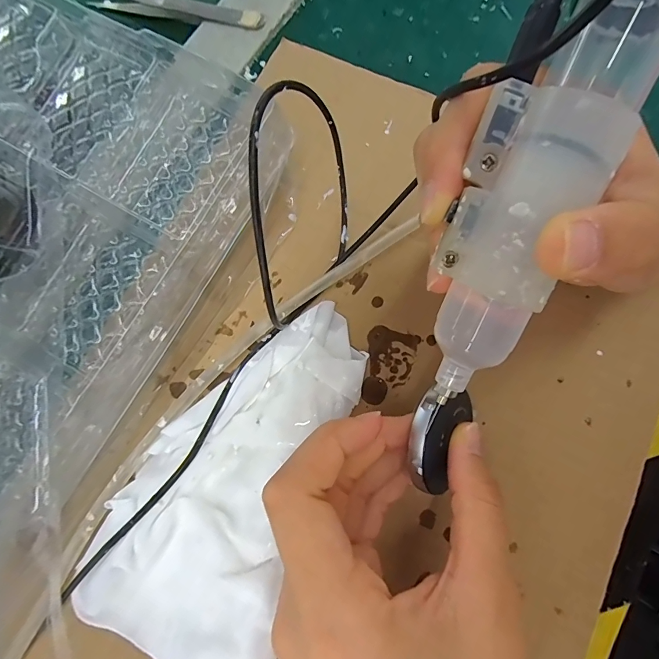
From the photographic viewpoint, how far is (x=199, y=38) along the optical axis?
24.5 cm

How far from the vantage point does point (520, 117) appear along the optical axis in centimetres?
10.3

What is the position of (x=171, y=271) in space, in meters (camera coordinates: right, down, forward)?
(-0.069, -0.026, 0.181)

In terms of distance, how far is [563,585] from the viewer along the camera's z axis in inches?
6.66

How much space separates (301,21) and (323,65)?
1.51 inches

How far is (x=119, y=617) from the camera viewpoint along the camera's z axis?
171 millimetres

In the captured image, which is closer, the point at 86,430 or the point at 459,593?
the point at 459,593

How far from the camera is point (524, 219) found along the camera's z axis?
0.336ft

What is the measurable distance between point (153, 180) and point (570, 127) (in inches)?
6.72

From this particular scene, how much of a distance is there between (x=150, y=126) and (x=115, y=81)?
3.0 centimetres

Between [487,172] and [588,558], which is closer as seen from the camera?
[487,172]

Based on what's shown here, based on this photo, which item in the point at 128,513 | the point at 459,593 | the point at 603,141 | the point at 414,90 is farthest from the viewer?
the point at 414,90

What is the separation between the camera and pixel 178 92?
19.5cm

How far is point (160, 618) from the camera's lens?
17.1cm

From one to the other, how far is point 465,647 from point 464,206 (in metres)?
0.123

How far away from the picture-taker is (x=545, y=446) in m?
0.183

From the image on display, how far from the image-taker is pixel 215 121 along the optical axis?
190 mm

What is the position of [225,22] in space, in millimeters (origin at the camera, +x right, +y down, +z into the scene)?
(-61, -183, 244)

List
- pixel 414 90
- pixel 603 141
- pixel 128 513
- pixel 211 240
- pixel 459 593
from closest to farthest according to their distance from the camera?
pixel 603 141 < pixel 459 593 < pixel 128 513 < pixel 211 240 < pixel 414 90

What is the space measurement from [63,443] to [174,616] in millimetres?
89

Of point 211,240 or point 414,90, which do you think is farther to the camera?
point 414,90

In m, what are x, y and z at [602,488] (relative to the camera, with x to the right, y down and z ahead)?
(0.126, 0.073, 0.176)

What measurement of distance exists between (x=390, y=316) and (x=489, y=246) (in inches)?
3.67
